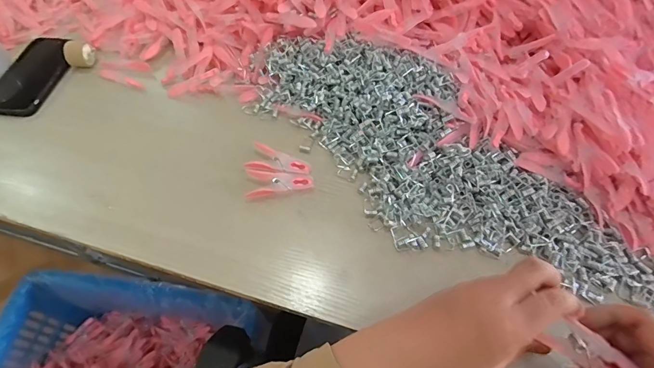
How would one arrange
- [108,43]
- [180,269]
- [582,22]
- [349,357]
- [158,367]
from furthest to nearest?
[158,367] > [108,43] > [582,22] > [180,269] > [349,357]

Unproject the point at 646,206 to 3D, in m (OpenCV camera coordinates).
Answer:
(0.346, 0.024, 0.408)

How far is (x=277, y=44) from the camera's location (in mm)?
523

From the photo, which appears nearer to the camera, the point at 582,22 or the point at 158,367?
the point at 582,22

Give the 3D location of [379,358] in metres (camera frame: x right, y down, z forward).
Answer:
(0.037, 0.122, 0.263)

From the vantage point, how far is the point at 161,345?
2.571 ft

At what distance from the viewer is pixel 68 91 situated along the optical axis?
0.529 metres

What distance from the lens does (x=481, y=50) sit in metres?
0.500

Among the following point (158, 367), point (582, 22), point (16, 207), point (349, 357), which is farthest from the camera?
point (158, 367)

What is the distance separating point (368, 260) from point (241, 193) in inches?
6.54

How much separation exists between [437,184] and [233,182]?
0.777 feet

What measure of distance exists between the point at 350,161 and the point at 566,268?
10.00 inches

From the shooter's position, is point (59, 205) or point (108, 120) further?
point (108, 120)

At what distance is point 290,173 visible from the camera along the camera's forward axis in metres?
0.442

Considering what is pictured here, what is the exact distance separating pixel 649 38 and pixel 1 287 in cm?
154.4

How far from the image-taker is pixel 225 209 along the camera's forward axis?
1.416ft

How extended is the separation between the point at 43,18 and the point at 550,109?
767 millimetres

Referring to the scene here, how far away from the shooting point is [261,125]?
0.491 meters

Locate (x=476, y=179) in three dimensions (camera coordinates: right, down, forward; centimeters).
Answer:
(16.7, -0.5, 42.1)

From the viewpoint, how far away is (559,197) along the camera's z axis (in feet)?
1.374

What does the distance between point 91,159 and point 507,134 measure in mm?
506

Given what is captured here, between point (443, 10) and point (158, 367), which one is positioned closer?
point (443, 10)

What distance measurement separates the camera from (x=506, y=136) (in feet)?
1.441
